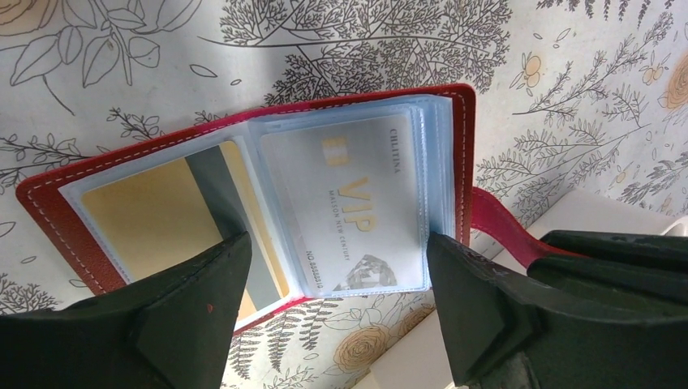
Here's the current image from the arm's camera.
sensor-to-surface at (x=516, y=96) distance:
7.2 in.
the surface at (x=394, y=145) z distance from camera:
5.0 in.
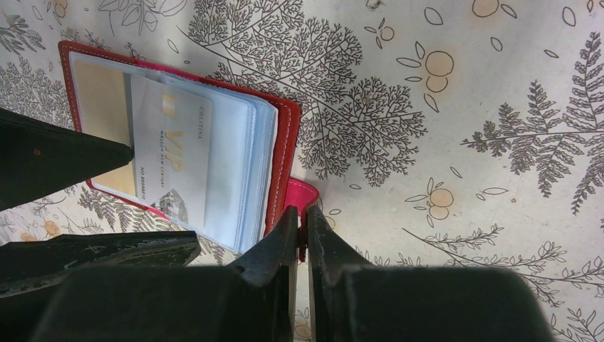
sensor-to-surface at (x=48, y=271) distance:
3.7 in.
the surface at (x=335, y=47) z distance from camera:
5.4 in.
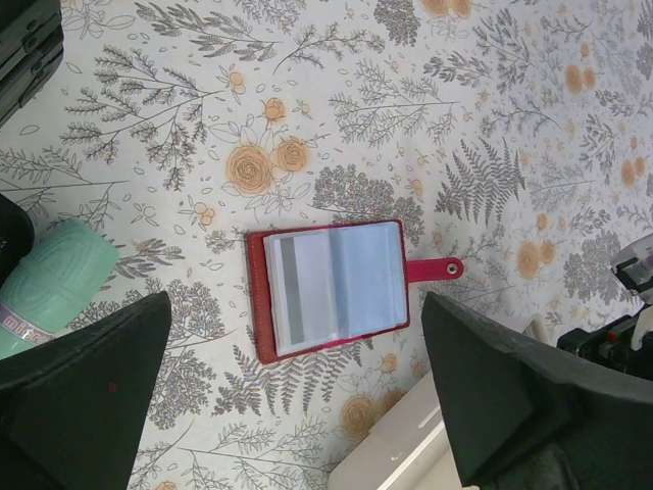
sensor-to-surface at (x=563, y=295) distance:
22.8 in.
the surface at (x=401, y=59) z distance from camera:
17.2 in.
